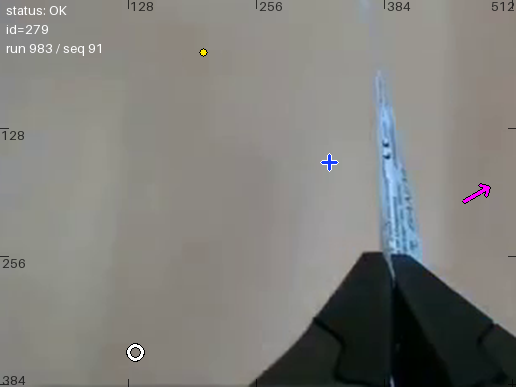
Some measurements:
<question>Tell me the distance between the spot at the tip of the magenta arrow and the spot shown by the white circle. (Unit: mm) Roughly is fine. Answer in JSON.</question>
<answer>{"result_mm": 171}</answer>
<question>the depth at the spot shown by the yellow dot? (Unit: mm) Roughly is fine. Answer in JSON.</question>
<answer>{"result_mm": 204}</answer>
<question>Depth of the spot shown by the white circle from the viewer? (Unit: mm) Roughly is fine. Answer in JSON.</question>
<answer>{"result_mm": 178}</answer>
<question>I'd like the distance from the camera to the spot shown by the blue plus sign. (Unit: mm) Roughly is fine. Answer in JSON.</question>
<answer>{"result_mm": 216}</answer>
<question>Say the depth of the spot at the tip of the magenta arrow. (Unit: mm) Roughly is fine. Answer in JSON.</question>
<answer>{"result_mm": 246}</answer>
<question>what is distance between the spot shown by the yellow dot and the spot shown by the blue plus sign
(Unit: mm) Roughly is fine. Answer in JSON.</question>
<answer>{"result_mm": 64}</answer>
